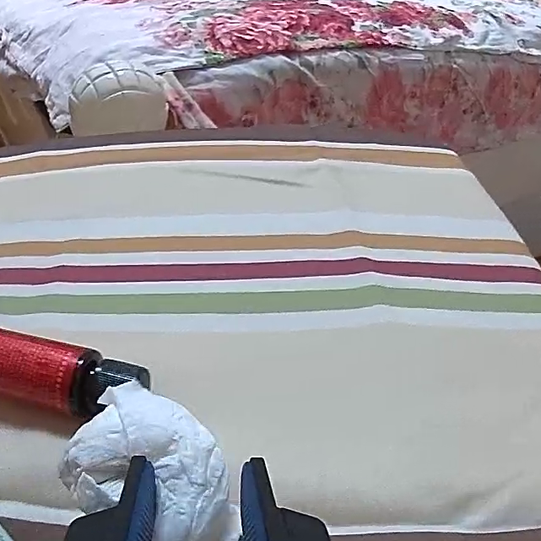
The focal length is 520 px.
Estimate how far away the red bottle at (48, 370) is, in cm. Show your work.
Actual size ≈ 2.4 cm
Edges: (38, 409), (57, 341)
Apparent size = √((57 − 38)² + (409 − 341)²) = 71 px
Distance from the camera = focal length × actual size ÷ apparent size = 520 × 2.4 ÷ 71 = 17.6 cm
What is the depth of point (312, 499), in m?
0.148
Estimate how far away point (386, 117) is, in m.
0.625
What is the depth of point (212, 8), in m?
0.557
